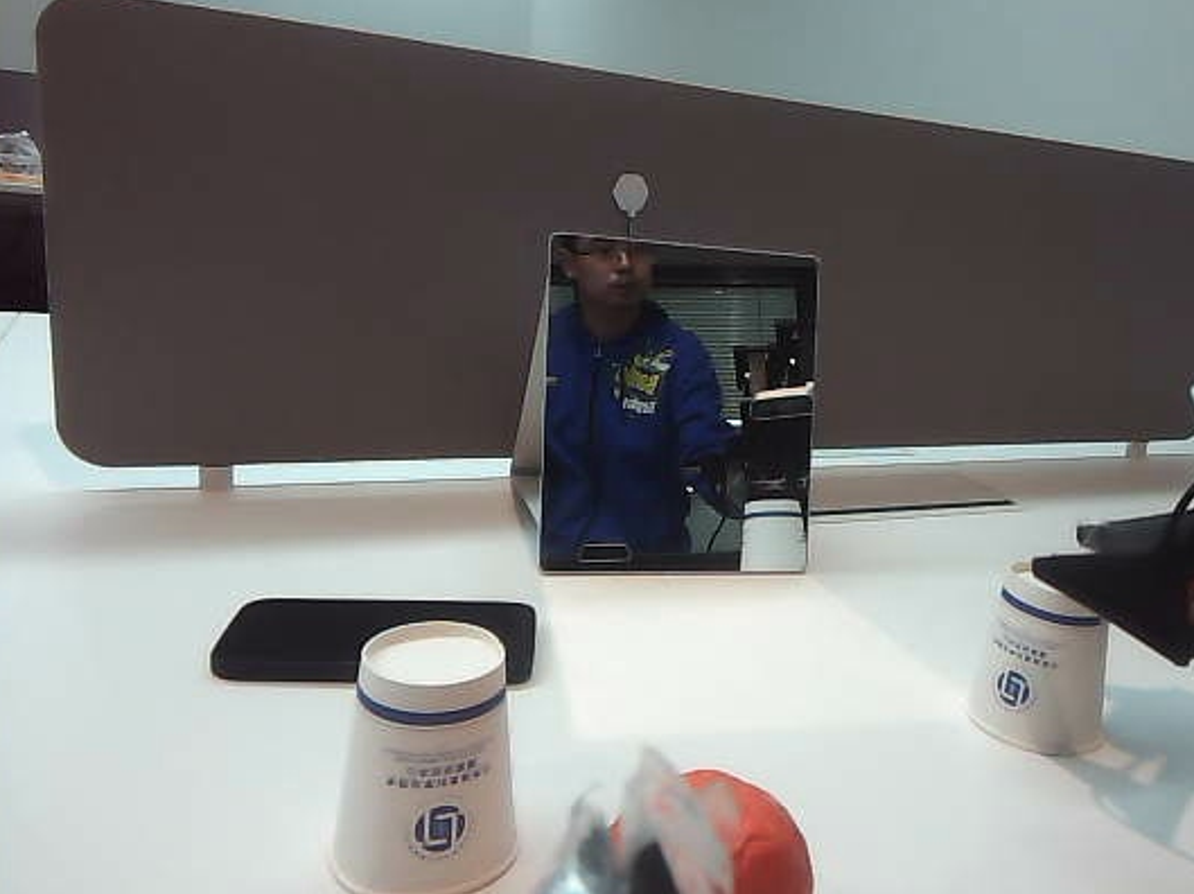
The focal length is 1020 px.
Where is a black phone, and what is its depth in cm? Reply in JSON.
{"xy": [278, 637], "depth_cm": 55.1}
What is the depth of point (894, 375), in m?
1.036
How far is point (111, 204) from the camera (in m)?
0.693
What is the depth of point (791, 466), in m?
0.749
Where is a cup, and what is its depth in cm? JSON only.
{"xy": [423, 818], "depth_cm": 37.6}
